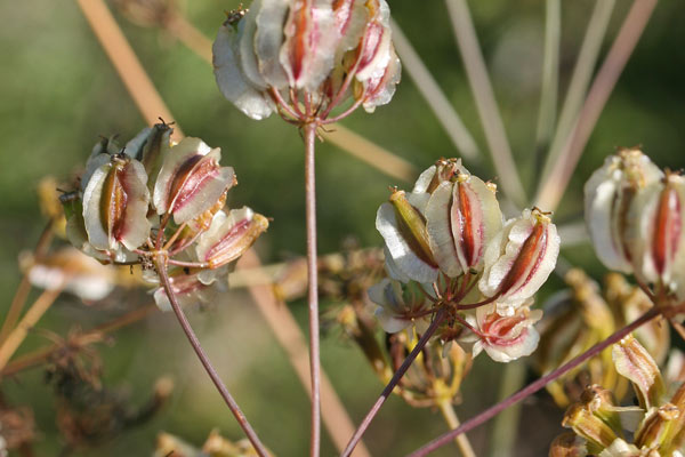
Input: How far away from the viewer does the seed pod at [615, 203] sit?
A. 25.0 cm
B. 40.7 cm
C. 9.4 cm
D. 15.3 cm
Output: C
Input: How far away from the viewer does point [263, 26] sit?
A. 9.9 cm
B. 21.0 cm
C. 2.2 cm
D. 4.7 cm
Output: A
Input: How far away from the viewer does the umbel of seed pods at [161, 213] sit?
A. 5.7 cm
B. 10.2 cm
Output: B
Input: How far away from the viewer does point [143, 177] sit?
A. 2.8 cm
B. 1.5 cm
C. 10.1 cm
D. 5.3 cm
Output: C
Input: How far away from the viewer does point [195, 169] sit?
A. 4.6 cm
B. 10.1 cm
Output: B
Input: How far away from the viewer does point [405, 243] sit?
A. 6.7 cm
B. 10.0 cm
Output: B
